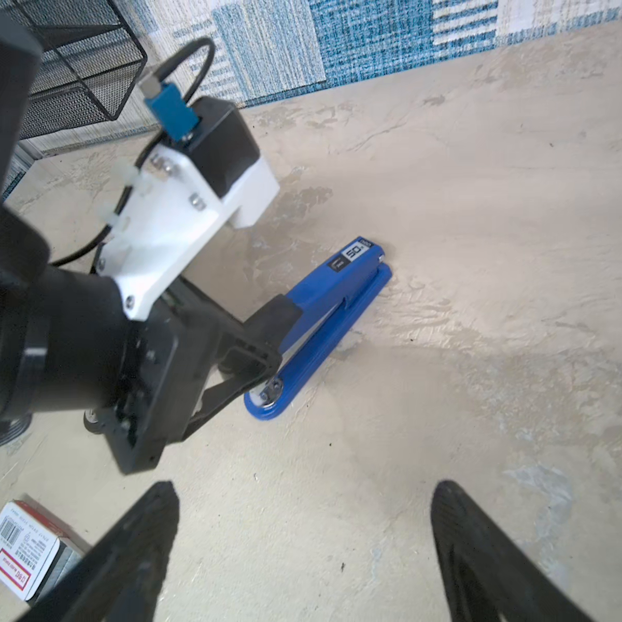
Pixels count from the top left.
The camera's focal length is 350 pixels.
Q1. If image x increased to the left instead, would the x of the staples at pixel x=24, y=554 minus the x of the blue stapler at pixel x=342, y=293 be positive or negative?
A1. Positive.

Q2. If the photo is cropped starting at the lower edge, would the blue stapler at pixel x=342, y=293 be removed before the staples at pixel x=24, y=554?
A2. No.

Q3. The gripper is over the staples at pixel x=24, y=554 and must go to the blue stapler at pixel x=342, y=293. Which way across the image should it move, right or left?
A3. Right.

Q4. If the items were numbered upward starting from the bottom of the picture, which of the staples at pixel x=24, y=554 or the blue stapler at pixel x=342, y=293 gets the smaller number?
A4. The staples.

